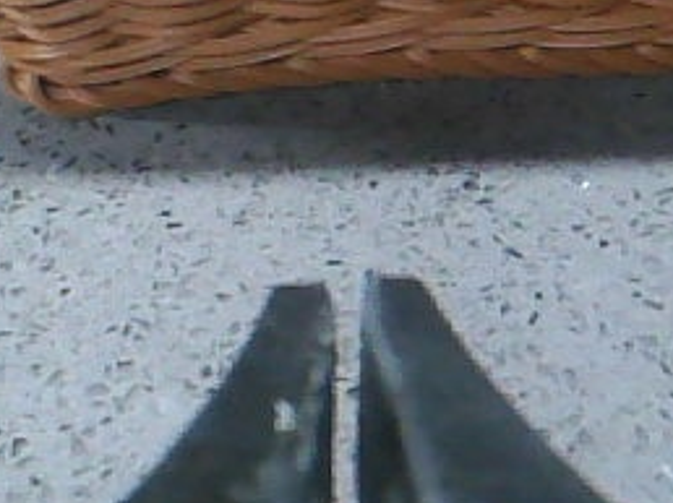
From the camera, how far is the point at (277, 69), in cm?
21.3 centimeters
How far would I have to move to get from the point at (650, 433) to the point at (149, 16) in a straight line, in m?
0.094 meters
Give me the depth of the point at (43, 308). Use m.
0.188 meters
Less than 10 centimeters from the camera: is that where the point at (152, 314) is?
No
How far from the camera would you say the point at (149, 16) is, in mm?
195 millimeters
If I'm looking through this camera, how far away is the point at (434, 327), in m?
0.107 meters
